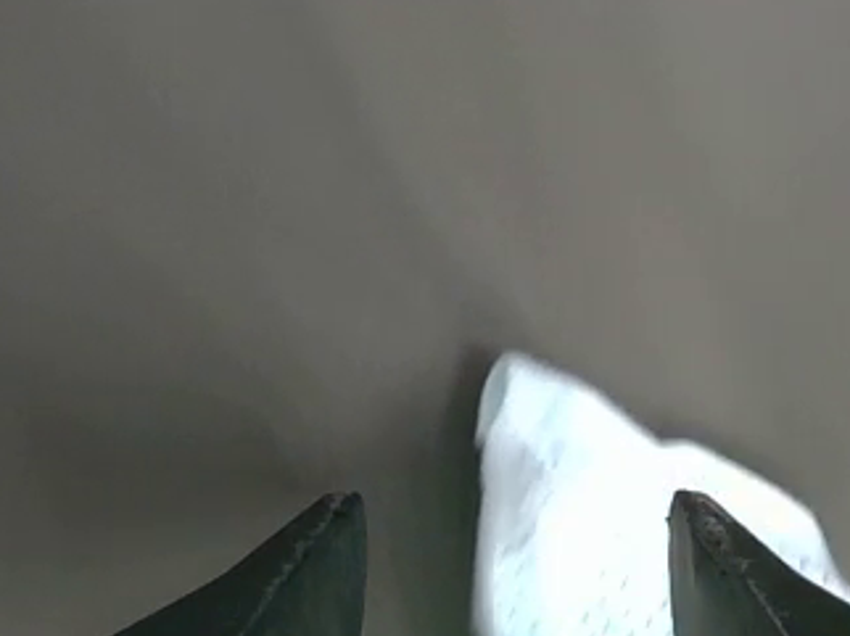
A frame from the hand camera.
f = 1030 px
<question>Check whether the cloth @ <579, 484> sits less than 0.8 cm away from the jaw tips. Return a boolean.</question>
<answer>false</answer>
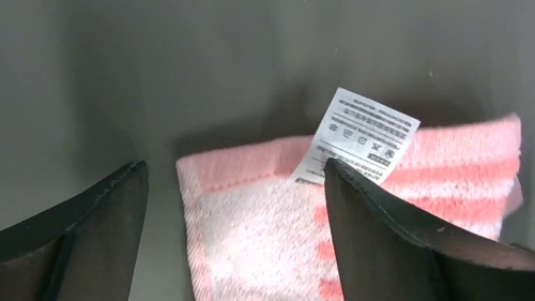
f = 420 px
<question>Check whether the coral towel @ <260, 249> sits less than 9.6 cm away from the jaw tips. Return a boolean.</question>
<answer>true</answer>
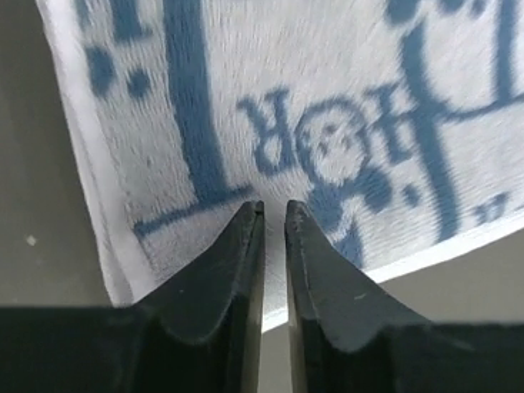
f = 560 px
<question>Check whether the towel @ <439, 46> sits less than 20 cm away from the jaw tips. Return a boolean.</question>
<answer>true</answer>
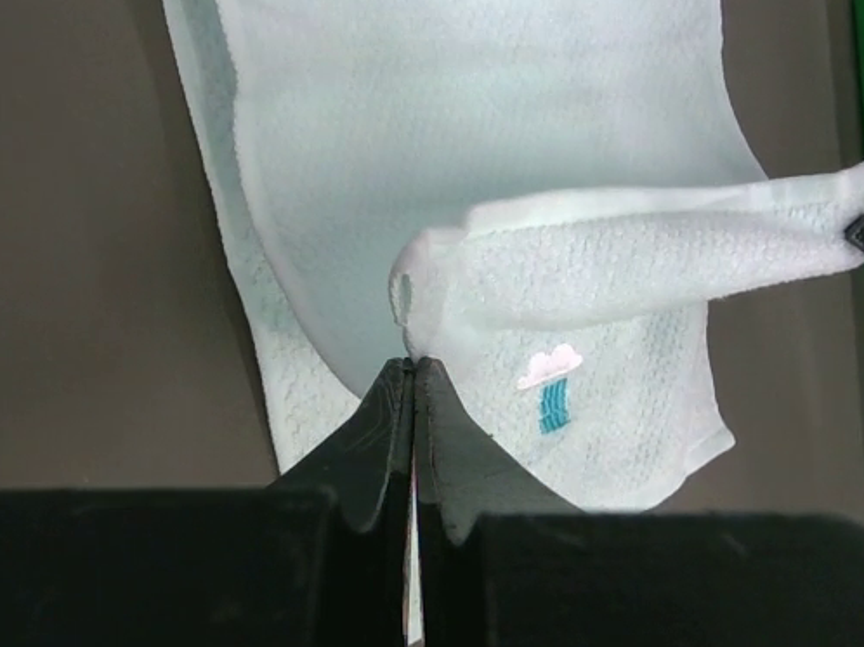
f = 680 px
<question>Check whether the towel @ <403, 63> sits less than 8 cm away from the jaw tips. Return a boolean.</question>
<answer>false</answer>
